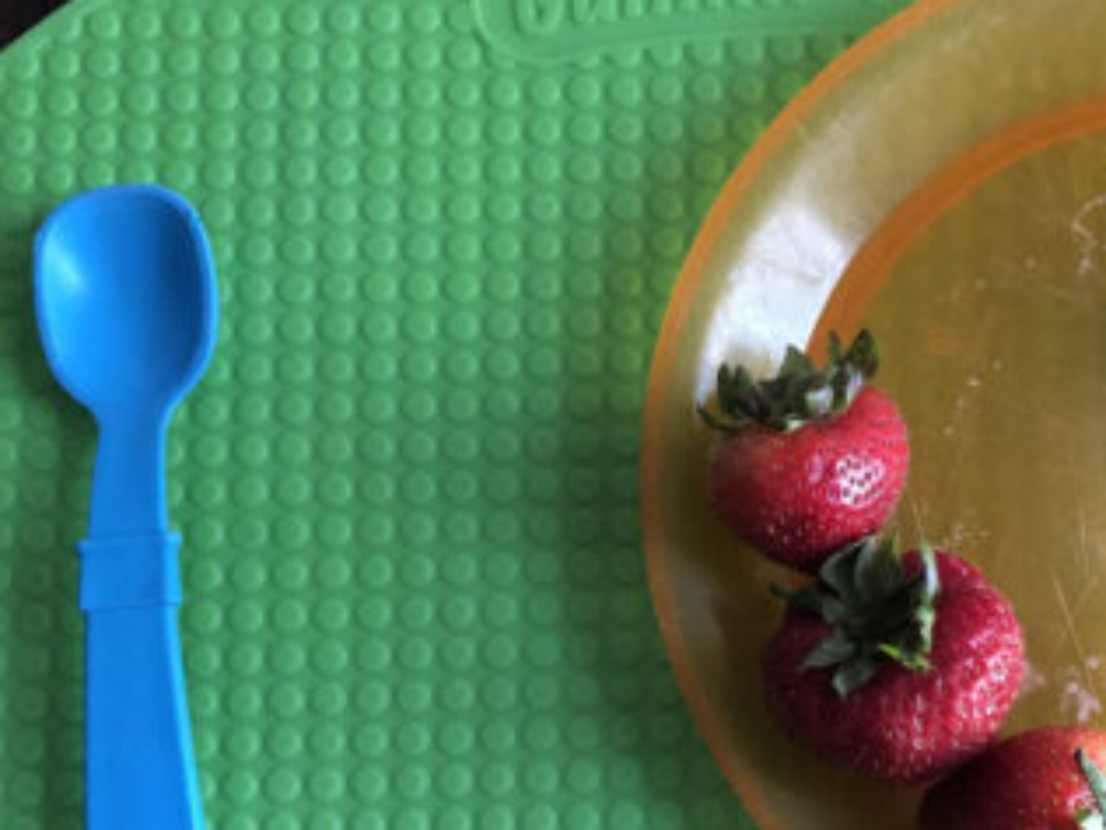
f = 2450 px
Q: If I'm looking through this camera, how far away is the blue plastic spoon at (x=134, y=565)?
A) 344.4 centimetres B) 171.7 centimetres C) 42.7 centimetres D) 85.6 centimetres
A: C
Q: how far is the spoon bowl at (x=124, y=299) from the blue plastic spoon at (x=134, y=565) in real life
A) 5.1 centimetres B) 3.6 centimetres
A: A
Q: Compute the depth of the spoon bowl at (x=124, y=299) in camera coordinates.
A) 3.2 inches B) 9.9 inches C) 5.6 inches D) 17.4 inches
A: D
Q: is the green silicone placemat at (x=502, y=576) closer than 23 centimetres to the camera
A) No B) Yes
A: A
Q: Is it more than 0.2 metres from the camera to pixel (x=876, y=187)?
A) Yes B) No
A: A
